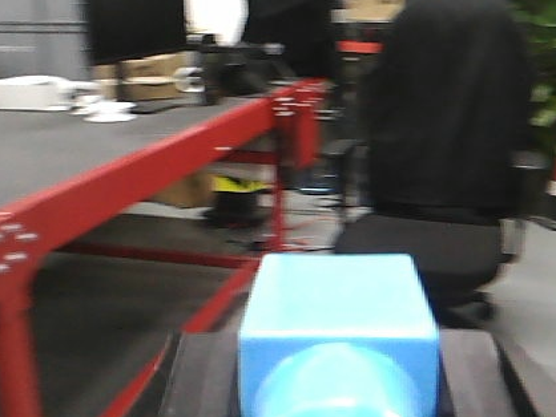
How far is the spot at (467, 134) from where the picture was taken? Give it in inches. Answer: 78.5
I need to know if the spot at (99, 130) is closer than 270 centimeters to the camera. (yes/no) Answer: Yes.
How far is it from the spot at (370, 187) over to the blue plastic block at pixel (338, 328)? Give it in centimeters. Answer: 212.4
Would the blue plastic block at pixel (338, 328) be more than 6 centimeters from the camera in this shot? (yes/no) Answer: Yes.
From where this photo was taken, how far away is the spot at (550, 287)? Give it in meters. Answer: 2.443
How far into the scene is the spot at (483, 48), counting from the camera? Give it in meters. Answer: 1.937
